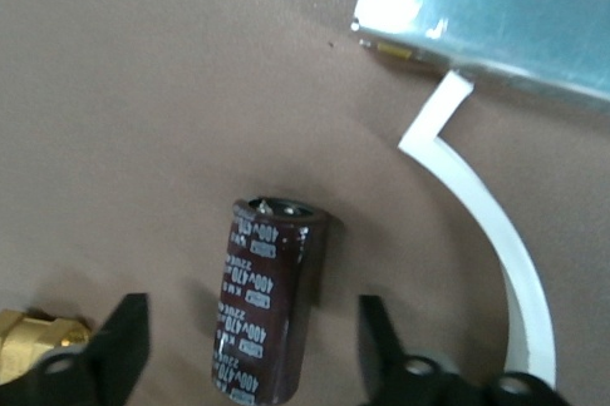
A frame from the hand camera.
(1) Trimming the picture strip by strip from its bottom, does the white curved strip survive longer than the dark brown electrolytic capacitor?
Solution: no
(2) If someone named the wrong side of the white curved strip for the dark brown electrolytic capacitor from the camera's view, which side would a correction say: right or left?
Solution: left
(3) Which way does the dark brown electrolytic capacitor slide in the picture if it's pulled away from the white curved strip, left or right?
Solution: left
